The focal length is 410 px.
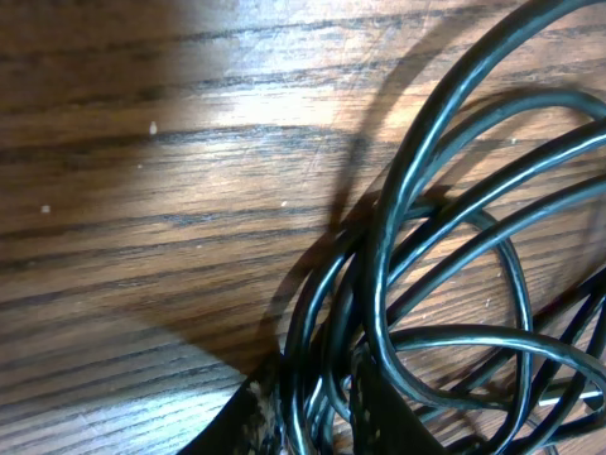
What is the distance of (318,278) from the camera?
3.37 inches

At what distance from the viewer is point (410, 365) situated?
0.390ft

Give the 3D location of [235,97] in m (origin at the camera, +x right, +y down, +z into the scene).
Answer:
(-0.011, -0.020, 0.065)

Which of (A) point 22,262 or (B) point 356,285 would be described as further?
(B) point 356,285

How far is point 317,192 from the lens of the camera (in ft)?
0.260

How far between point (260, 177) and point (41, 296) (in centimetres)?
4.0

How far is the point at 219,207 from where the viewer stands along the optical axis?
0.073 metres

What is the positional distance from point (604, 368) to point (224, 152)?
11.7 centimetres

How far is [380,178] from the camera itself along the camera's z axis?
0.276ft

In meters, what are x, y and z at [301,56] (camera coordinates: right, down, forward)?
(0.000, -0.028, 0.066)

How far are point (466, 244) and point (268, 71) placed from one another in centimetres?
5.8

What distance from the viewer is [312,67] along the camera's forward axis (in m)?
0.068

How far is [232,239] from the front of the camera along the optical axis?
0.252 feet

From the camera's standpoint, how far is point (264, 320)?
8.8 centimetres

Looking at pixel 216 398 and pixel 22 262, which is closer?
pixel 22 262

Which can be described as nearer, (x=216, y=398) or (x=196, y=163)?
(x=196, y=163)

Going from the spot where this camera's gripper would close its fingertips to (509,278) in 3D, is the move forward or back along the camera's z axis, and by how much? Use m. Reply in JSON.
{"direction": "forward", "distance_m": 0.022}

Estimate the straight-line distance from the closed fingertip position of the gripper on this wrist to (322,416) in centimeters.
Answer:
1.5

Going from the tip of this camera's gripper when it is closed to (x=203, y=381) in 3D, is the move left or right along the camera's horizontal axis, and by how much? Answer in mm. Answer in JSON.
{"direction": "left", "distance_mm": 25}

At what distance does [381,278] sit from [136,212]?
45 millimetres

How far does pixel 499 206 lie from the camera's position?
0.103 metres

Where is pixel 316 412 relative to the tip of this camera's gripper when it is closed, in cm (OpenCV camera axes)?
(0.0, 1.1, 0.5)

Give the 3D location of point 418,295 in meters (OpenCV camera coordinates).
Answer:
(0.027, 0.016, 0.093)

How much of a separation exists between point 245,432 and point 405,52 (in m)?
0.071
